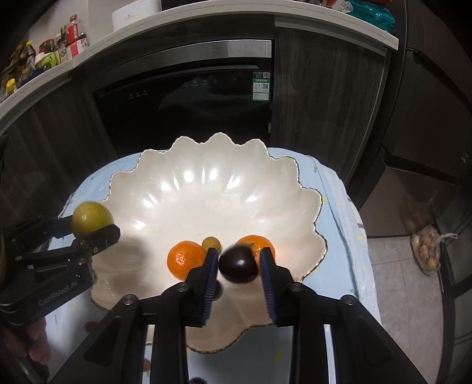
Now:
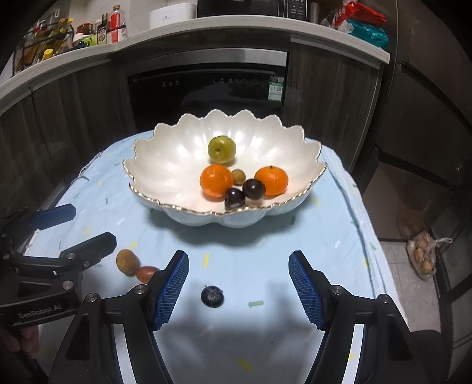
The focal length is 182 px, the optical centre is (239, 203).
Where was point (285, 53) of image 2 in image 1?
[269, 41]
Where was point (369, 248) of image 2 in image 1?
hidden
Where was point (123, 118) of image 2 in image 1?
[97, 137]
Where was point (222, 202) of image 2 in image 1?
hidden
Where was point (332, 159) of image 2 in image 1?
[334, 187]
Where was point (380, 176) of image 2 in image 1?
[386, 180]
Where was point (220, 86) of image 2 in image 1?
[195, 90]
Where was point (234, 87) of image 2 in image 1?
[211, 88]
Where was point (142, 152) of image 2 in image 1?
hidden
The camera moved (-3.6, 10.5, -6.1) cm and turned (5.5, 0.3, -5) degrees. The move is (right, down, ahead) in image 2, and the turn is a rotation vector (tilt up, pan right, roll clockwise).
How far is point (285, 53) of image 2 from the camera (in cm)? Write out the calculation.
Same point in image 1: (269, 41)
Lens distortion: too large to triangulate
Depth ≈ 39.4 cm
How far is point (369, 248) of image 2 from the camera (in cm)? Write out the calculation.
Same point in image 1: hidden, so can't triangulate
Depth ≈ 18.6 cm
